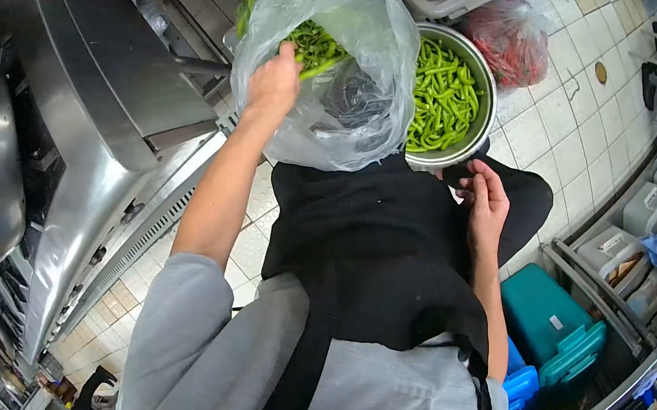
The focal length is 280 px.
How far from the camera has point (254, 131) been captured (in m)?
0.370

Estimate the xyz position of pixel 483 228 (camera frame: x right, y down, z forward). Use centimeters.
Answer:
(24.0, 3.6, 38.7)

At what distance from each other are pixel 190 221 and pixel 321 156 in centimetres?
19.5

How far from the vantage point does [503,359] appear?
0.331 m

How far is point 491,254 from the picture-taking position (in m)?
0.380

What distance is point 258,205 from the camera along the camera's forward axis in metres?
1.099

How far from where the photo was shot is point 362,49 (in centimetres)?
39.2

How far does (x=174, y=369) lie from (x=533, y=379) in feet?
3.390

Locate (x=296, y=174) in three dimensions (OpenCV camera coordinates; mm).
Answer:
(-53, -51, 466)

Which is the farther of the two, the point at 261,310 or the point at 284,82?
the point at 284,82

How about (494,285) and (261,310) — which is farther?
(494,285)

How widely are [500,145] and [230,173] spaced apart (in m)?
1.030

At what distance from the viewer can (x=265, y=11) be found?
349 millimetres

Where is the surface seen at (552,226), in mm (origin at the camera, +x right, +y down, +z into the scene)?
(1114, 98, 1065)

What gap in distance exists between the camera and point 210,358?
0.179m

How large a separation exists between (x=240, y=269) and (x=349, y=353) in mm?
1096

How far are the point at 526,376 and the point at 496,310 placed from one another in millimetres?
612

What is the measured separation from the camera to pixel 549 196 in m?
0.474

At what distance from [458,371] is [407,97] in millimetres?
352

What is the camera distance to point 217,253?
329mm
